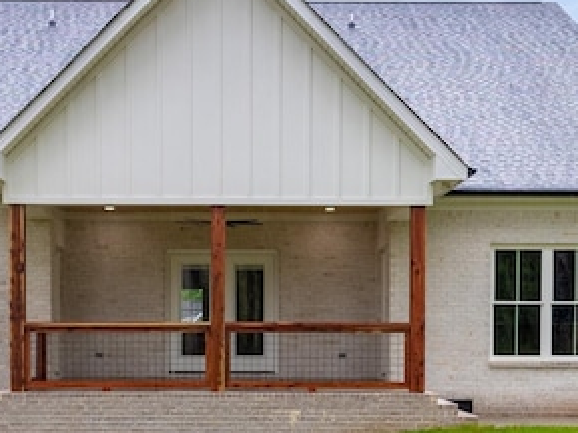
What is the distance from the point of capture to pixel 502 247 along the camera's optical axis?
14.1 m

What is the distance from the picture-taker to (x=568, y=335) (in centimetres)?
1430

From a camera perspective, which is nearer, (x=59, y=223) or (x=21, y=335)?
(x=21, y=335)

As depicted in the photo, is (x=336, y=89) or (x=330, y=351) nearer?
(x=336, y=89)

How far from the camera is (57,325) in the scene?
1180 cm

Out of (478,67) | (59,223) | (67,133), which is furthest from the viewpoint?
(478,67)

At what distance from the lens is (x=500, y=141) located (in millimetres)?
14898

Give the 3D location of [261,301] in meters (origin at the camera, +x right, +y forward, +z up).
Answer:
(-0.52, 15.13, -1.59)

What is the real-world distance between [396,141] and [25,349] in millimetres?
6321

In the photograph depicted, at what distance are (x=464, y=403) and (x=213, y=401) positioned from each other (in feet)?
14.9

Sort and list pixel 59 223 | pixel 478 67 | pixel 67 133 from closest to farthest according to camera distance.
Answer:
1. pixel 67 133
2. pixel 59 223
3. pixel 478 67

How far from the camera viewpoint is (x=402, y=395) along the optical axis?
12.3 meters

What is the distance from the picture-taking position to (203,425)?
39.4ft

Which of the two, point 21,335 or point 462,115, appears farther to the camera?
point 462,115

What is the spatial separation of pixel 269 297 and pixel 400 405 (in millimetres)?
3637

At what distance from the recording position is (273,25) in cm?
1201

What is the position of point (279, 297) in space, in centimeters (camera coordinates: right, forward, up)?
(-18, 1495, -149)

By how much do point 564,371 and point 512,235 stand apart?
2.49 metres

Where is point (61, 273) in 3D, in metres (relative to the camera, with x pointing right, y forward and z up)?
(-4.09, 14.35, -1.03)

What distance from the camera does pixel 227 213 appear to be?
14.1 m

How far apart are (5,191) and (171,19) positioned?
3.51 metres

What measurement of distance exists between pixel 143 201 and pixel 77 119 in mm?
1540

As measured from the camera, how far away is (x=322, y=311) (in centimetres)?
1492
